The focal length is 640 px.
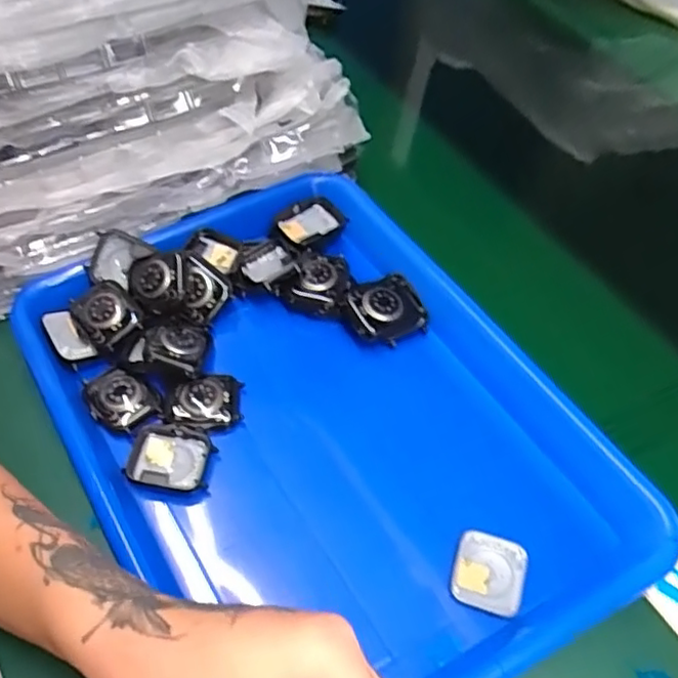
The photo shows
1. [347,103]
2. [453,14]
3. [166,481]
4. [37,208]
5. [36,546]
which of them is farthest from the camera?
[453,14]

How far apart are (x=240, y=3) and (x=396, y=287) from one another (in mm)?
188

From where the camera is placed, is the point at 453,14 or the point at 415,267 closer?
the point at 415,267

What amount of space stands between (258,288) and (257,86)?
12.3 centimetres

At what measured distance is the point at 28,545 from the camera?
0.23 meters

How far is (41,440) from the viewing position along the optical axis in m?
0.42

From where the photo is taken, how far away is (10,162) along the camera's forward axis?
37.3 cm

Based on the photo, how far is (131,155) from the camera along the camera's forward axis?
0.40 meters

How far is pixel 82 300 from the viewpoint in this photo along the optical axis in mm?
385

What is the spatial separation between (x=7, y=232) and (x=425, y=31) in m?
0.72

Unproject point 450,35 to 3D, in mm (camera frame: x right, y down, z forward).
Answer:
(136, -388, 924)

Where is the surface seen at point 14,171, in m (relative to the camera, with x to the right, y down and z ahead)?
(-0.194, -0.098, 0.376)

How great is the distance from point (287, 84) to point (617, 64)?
1.549 ft

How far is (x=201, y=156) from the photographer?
41.6cm

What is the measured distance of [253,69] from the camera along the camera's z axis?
40.8 centimetres

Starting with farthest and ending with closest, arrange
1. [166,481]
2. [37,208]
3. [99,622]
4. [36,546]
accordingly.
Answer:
[37,208] > [166,481] > [36,546] > [99,622]

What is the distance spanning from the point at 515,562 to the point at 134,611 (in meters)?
0.20

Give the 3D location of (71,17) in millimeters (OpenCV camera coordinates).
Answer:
(-145, -169, 353)

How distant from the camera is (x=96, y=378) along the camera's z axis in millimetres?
372

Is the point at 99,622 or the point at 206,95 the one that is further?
the point at 206,95

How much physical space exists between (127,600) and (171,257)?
242mm

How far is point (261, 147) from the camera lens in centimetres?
43.9

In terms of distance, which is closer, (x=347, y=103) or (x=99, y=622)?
(x=99, y=622)
